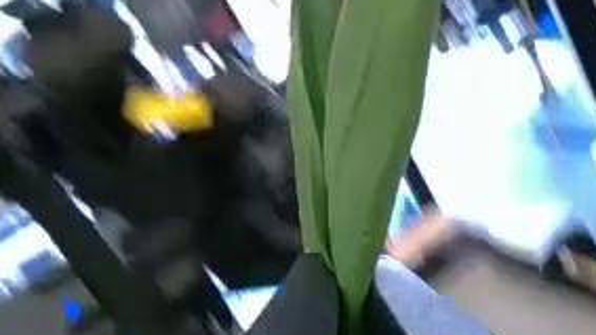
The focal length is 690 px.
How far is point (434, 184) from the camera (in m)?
3.451
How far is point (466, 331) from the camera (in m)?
0.077
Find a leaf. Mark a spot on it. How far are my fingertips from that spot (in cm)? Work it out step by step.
Where the fingertips would meet: at (365, 284), depth ≈ 10.9 cm
Leaf: at (386, 22), depth ≈ 9.2 cm
Forward = object depth - fingertip depth = 9.2 - 10.9 = -1.7 cm
Right of the fingertips ≈ 0.1 cm
Down from the fingertips ≈ -3.8 cm
Total distance = sqrt(forward^2 + right^2 + down^2) = sqrt((-1.7)^2 + 0.1^2 + (-3.8)^2) = 4.2 cm
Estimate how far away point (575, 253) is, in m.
0.710
